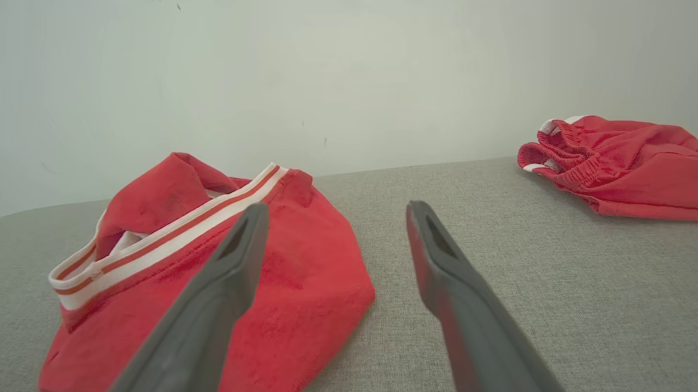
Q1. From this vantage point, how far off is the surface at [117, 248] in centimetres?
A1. 19.3

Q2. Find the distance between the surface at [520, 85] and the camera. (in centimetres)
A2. 53.4

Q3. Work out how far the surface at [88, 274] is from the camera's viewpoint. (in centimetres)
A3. 17.8

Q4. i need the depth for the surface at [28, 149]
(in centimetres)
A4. 67.3

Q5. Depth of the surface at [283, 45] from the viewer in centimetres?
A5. 54.6

